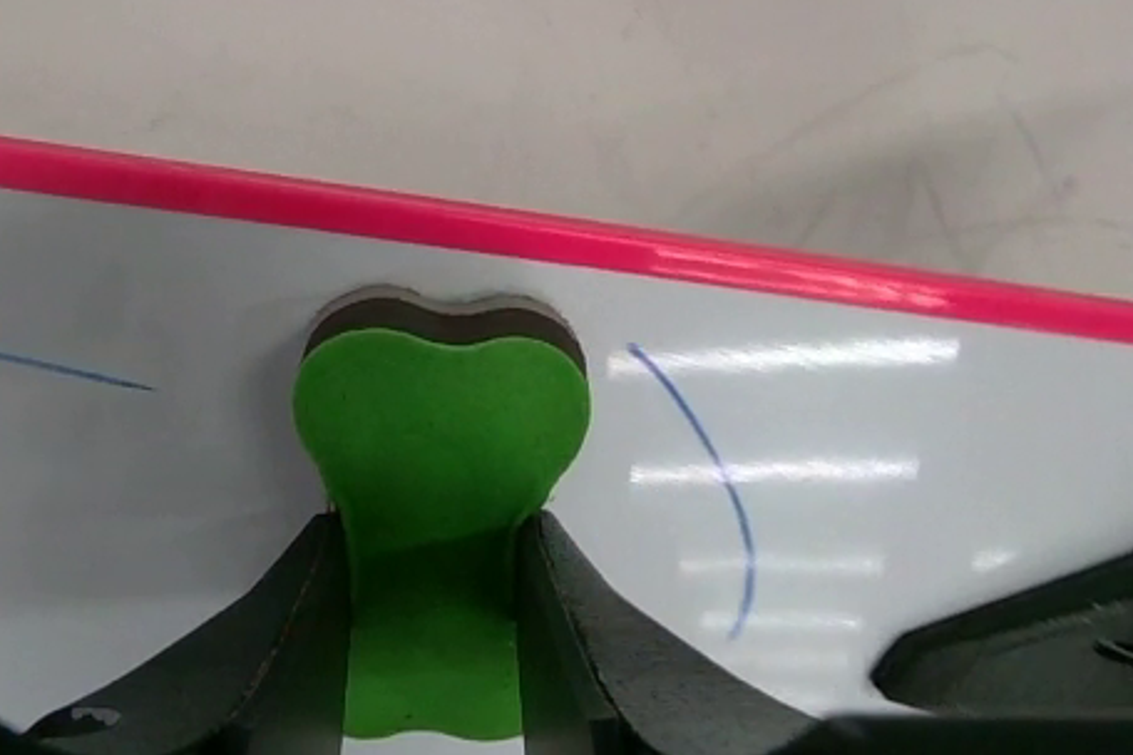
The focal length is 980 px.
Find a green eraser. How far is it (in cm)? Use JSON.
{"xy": [443, 415], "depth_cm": 12.6}
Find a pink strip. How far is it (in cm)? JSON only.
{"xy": [277, 202], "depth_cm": 13.3}
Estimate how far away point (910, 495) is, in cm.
16.2
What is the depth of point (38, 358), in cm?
14.3
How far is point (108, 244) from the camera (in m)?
0.136
